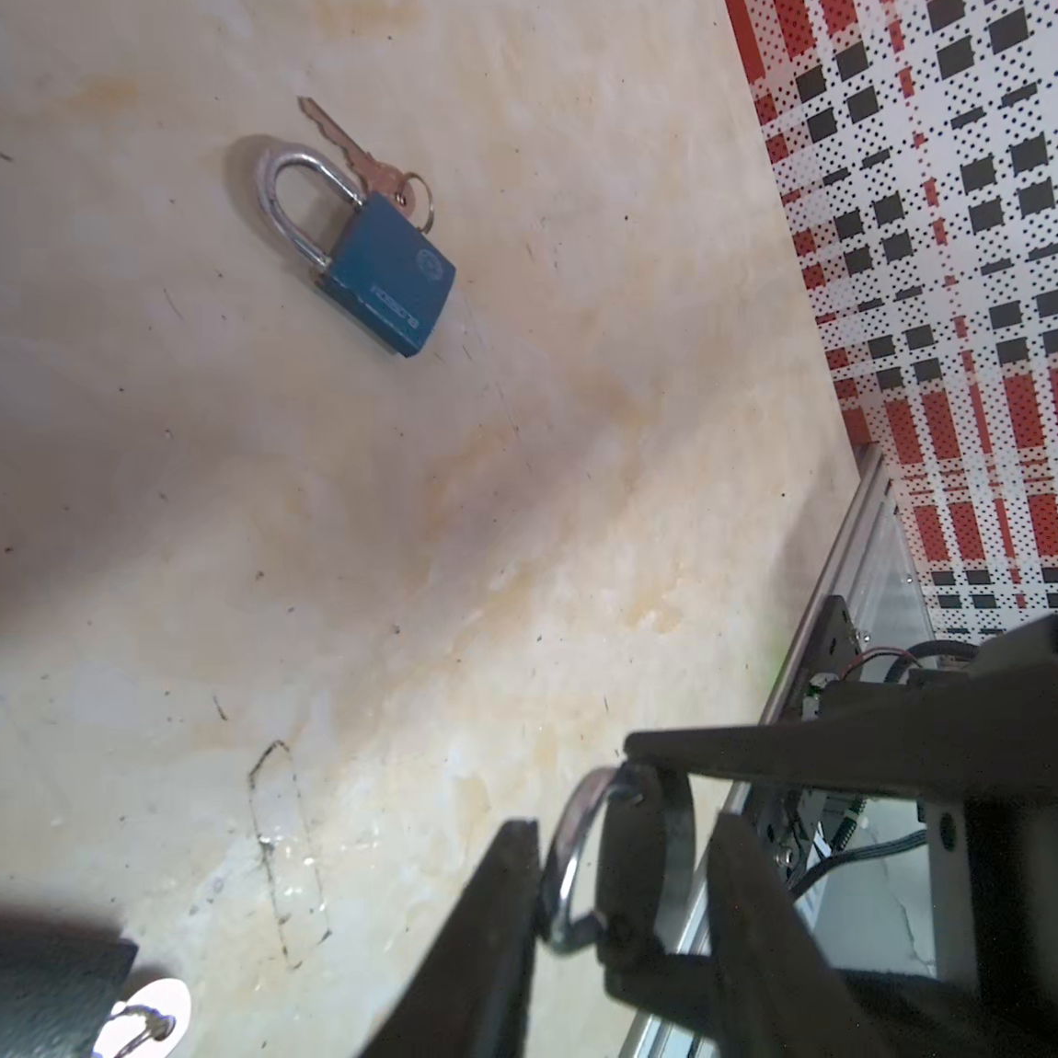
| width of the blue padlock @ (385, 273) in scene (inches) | 1.4 |
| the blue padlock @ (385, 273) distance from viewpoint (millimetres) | 197 |
